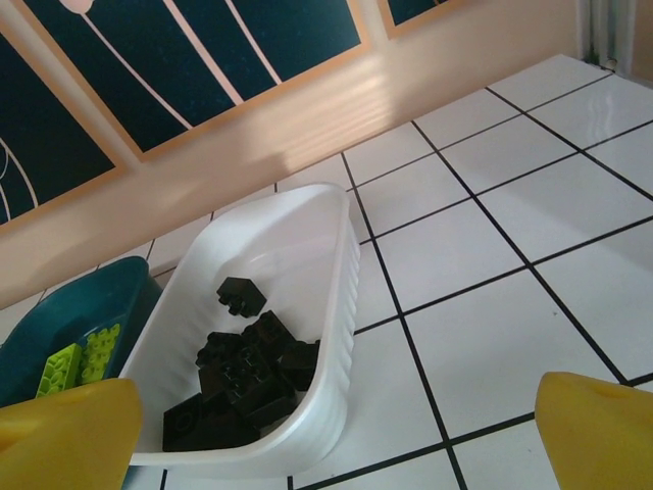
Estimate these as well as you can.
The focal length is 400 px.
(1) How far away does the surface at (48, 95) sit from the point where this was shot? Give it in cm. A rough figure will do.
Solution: That's 47 cm.
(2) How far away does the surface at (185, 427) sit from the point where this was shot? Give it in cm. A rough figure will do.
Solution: That's 28 cm.
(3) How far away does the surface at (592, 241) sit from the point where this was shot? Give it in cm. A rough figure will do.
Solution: That's 28 cm.
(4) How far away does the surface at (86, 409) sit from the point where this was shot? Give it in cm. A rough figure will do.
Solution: That's 8 cm.
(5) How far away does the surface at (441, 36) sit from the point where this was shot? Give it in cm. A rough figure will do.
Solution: That's 48 cm.
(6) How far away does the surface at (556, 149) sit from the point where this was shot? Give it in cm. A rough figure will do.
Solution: That's 37 cm.
